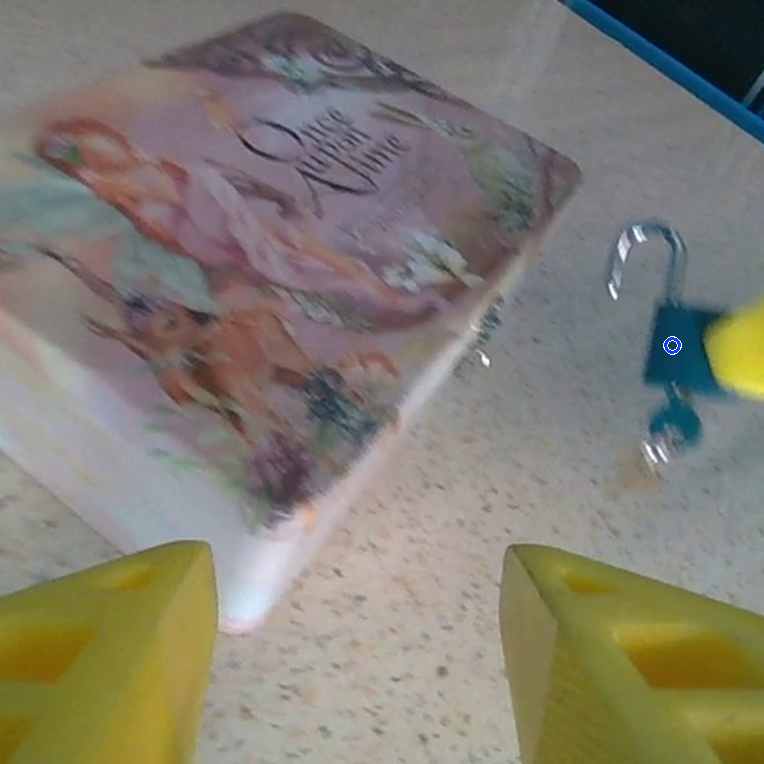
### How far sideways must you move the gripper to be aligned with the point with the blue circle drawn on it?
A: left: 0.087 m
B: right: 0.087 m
B: right: 0.087 m

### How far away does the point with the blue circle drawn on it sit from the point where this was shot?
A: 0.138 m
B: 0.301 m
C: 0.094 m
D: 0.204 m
D: 0.204 m

